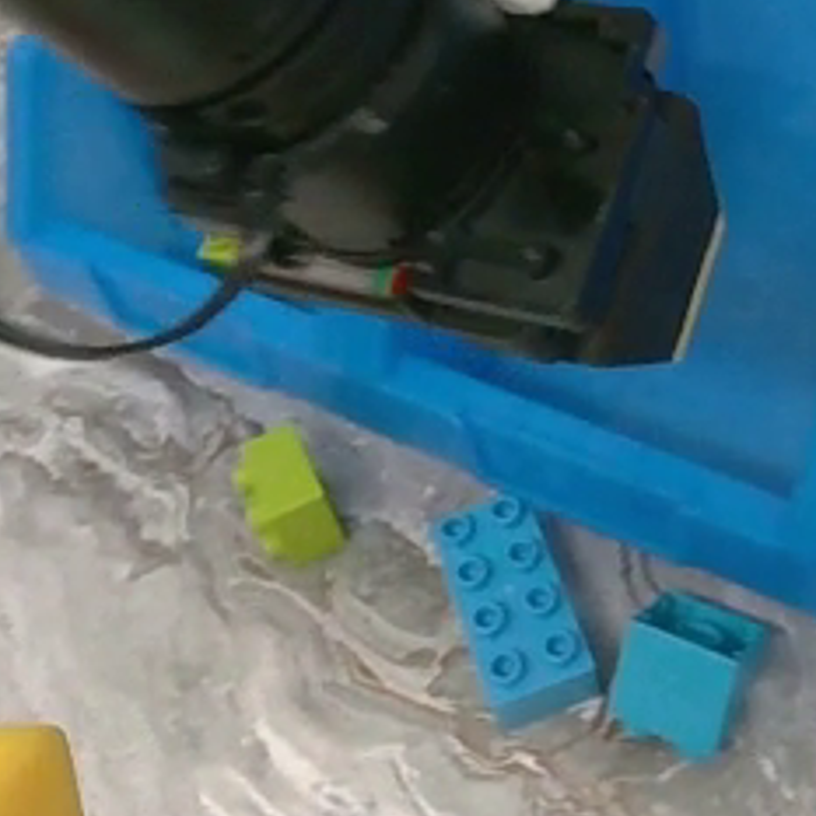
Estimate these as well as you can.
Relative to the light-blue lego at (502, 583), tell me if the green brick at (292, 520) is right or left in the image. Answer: left
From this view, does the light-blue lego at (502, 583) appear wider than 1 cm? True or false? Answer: True.
